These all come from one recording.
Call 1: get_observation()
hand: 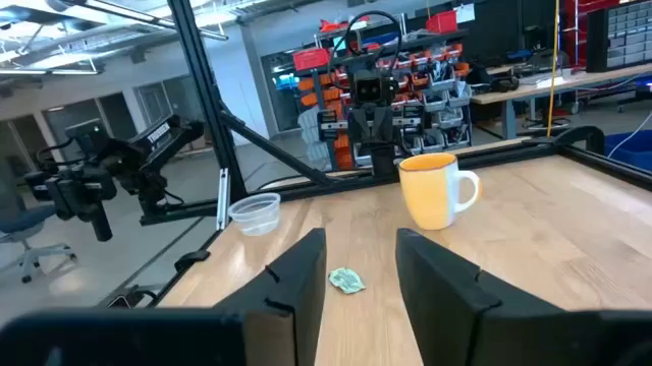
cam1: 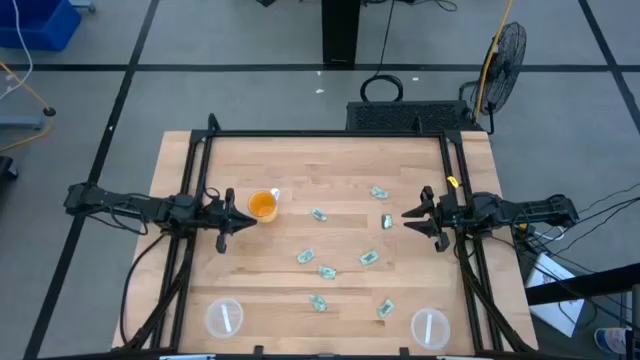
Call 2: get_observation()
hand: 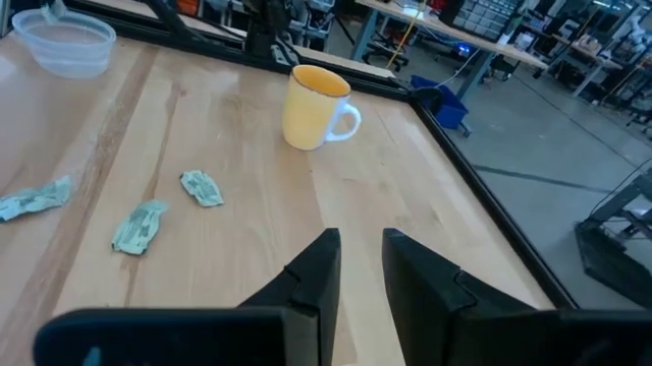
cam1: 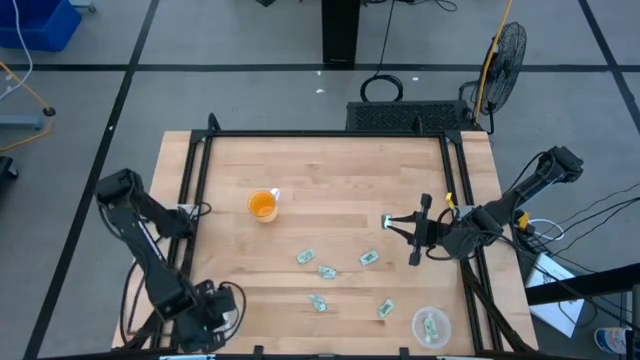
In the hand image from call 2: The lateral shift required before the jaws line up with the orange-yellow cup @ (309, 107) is 35 millimetres left.
